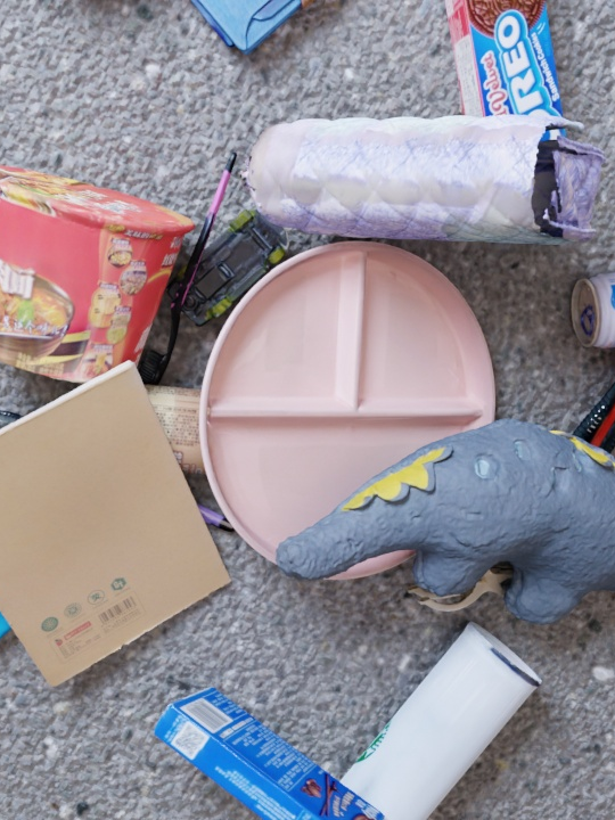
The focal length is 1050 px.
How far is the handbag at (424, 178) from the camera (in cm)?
64.2
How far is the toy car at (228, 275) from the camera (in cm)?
71.5
